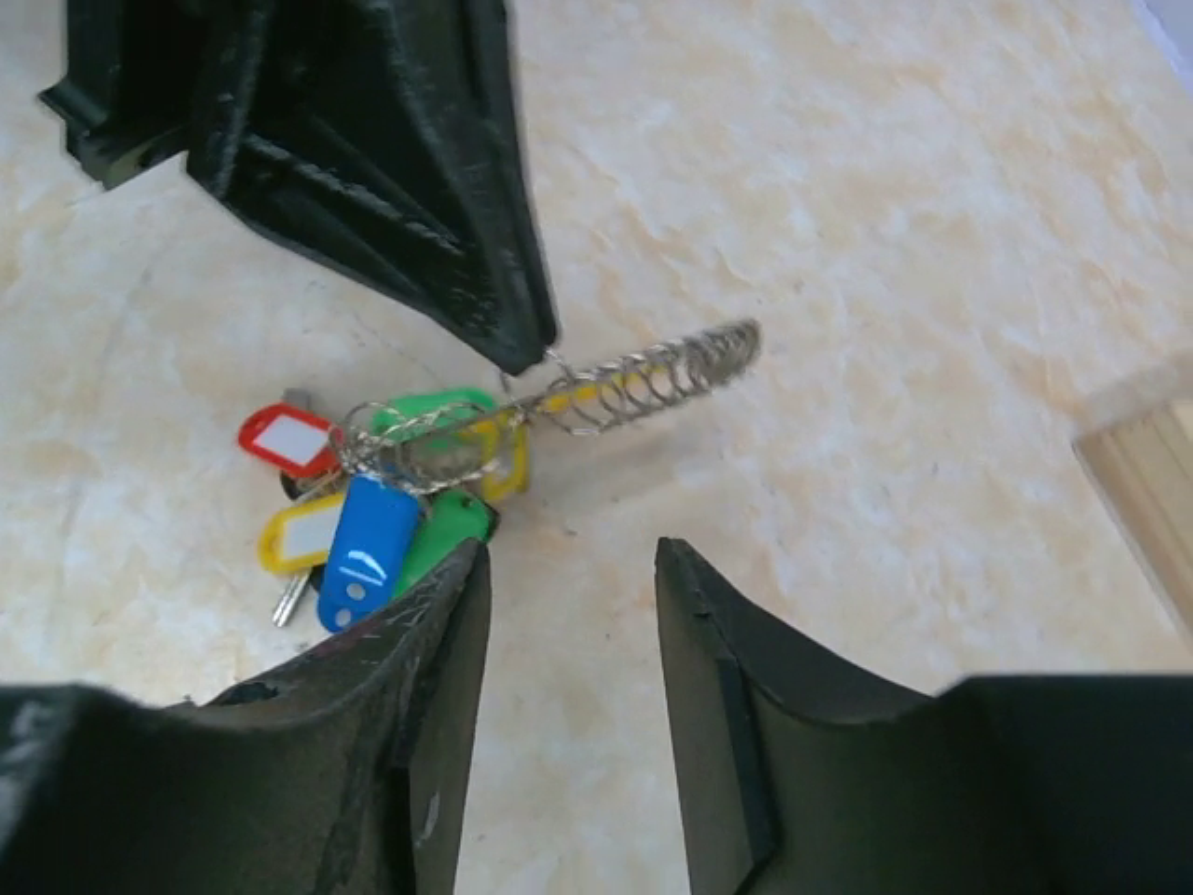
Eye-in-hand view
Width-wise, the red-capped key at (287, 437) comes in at 21 mm.
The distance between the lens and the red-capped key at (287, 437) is 248 mm.
